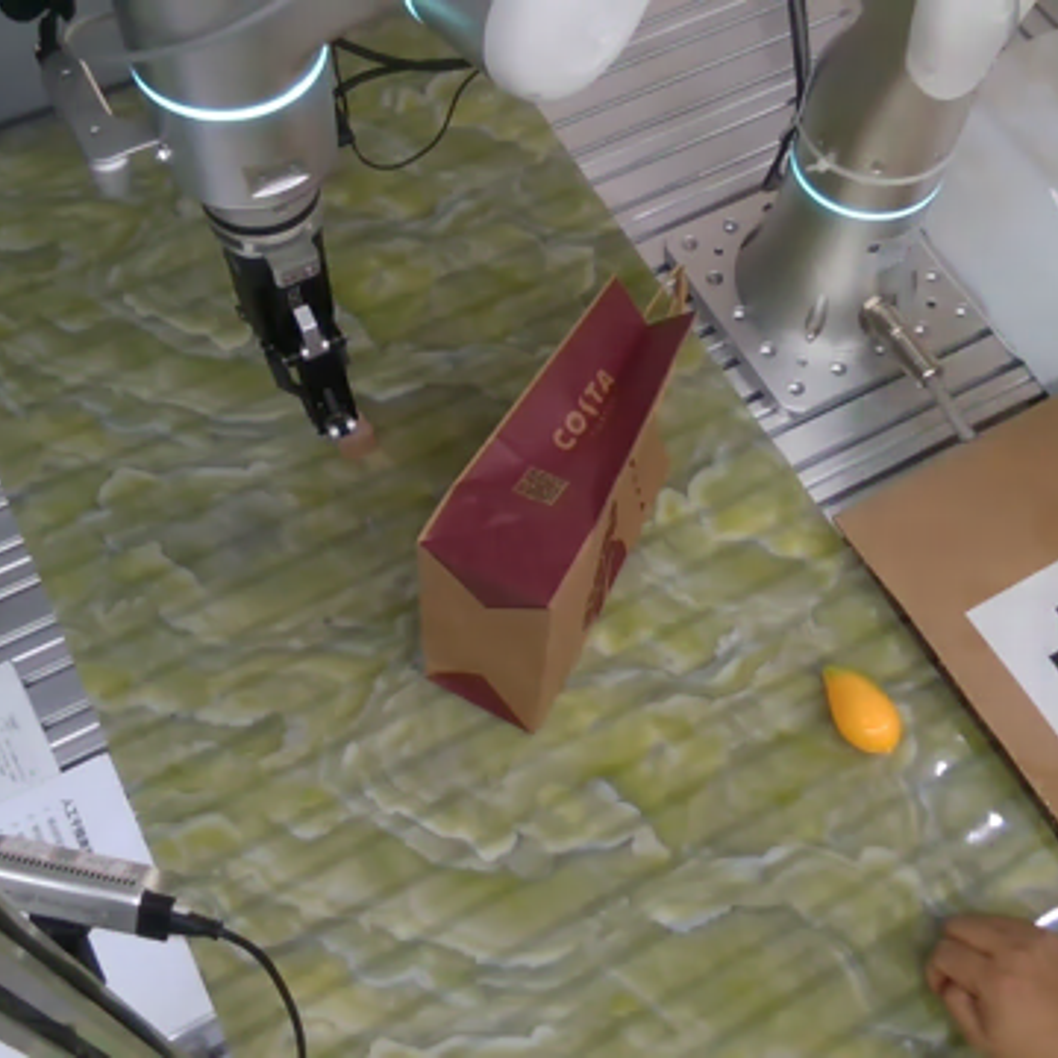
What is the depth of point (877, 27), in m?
0.940
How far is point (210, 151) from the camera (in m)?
0.703
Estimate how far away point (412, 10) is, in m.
0.662
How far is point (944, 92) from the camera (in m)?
0.968
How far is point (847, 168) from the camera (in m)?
1.045
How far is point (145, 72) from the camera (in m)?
0.671
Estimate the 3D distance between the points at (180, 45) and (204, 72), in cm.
1.8
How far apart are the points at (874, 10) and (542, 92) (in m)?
0.390
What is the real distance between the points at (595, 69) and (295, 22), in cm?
14.6
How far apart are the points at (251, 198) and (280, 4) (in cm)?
12.4
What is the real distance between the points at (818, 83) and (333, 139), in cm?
44.7
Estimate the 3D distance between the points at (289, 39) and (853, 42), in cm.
48.4
